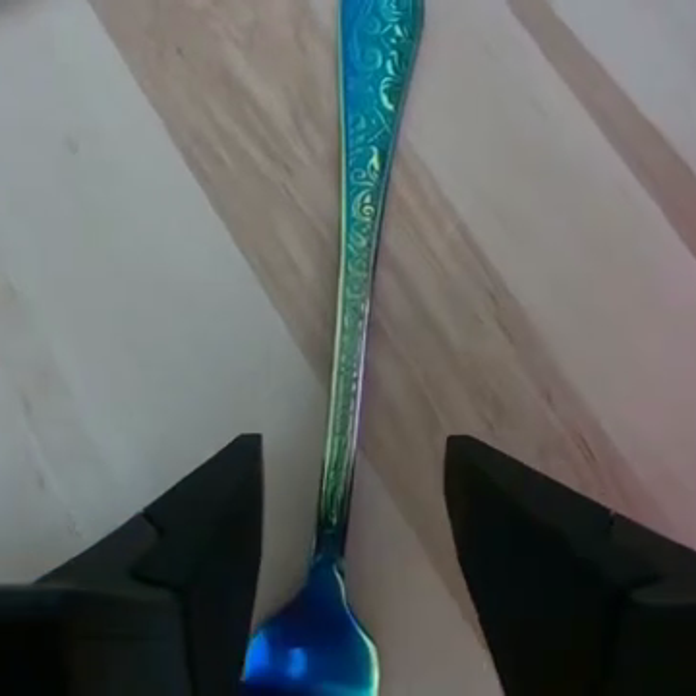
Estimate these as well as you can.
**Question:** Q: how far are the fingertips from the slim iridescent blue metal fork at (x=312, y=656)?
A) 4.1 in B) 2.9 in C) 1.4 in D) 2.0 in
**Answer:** C)

